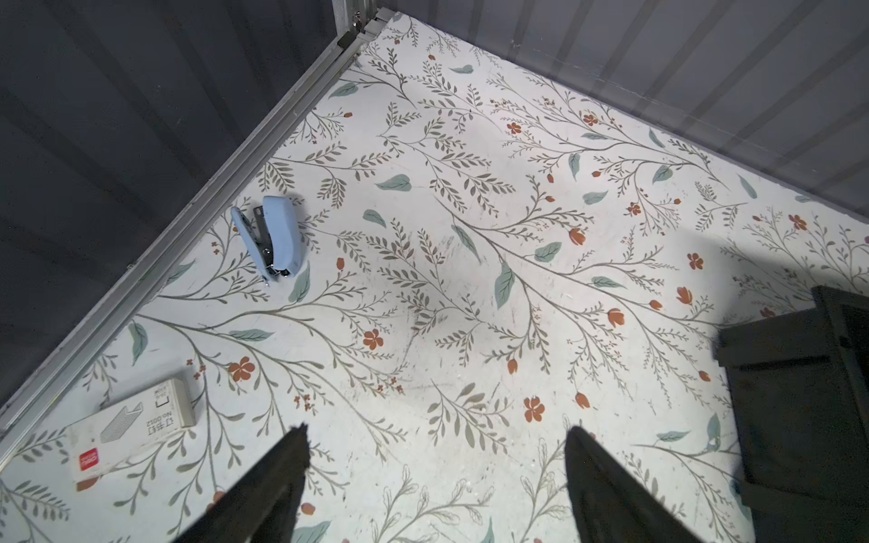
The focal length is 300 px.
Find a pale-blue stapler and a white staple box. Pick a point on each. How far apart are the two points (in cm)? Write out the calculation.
Pale-blue stapler: at (277, 237), depth ≈ 22.1 cm
White staple box: at (131, 428), depth ≈ 17.8 cm
Offset across the image ≈ 12.6 cm
Depth offset = 22.1 - 17.8 = 4.3 cm
Straight-line distance = √(offset across the image² + depth offset²) = √(12.6² + 4.3²) = 13.3 cm
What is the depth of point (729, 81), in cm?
32.0
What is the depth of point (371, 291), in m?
0.240
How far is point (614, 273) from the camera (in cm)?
27.2
